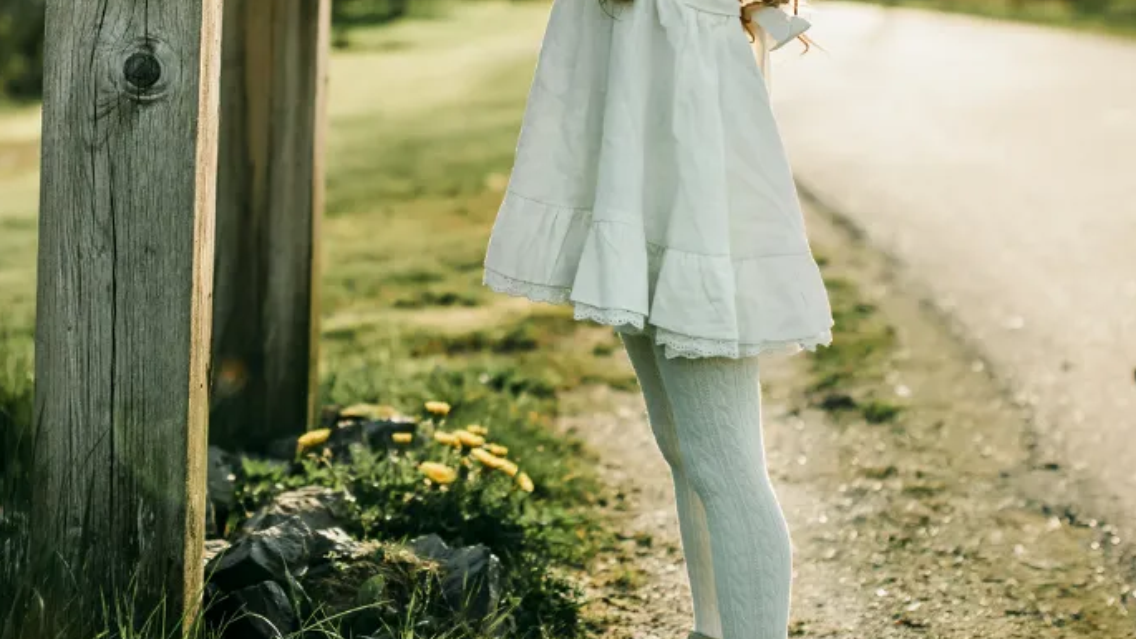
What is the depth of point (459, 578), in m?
3.295
